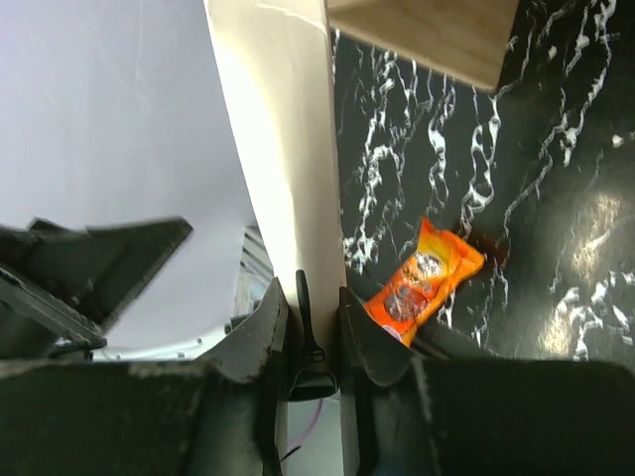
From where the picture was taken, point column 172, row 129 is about 23.7 inches away.
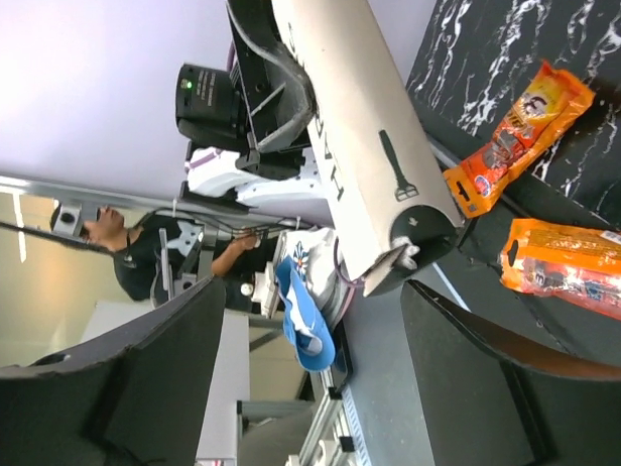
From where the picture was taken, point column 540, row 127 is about 14.4 inches away.
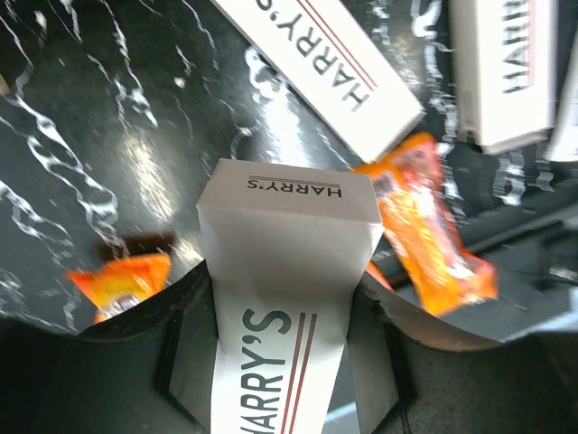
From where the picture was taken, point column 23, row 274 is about 10.9 inches away.
